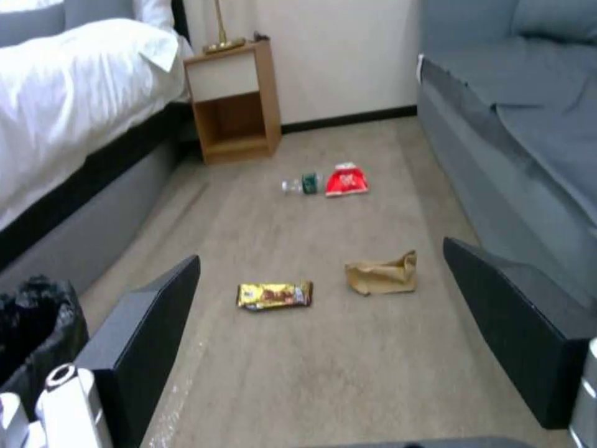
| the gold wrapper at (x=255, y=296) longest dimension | 20 centimetres |
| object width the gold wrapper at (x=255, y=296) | 6 centimetres |
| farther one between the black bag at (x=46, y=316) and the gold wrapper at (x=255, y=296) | The gold wrapper |
